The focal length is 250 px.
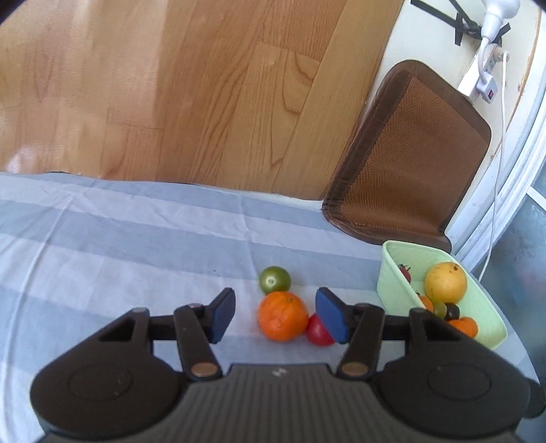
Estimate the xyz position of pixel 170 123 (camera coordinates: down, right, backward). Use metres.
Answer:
(-0.145, -0.143, -0.290)

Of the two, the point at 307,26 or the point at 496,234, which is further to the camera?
the point at 496,234

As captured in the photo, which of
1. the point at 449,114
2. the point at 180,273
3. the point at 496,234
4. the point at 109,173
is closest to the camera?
the point at 180,273

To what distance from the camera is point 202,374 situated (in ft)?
0.178

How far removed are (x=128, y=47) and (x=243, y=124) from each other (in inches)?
7.72

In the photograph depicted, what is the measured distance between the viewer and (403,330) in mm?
90

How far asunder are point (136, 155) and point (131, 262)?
0.607 ft

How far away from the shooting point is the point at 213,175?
35.7cm

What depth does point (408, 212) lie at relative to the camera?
0.482 metres

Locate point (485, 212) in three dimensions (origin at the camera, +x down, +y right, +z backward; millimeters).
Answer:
(-56, 551, -510)

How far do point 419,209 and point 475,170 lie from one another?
19.5 cm

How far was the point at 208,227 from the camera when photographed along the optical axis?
27.9 cm

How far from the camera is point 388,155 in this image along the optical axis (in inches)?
15.03

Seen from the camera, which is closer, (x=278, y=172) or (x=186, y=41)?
(x=186, y=41)

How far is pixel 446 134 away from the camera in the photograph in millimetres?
368

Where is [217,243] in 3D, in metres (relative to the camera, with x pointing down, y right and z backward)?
(0.010, -0.064, -0.260)

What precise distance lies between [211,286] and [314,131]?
0.854 feet

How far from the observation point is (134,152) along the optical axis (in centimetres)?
29.8

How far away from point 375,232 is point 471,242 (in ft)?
1.247

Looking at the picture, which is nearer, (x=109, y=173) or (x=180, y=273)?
(x=180, y=273)

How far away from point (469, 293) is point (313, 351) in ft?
0.857

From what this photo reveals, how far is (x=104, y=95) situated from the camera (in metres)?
0.236

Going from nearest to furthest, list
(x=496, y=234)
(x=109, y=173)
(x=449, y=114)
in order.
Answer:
(x=109, y=173) < (x=449, y=114) < (x=496, y=234)
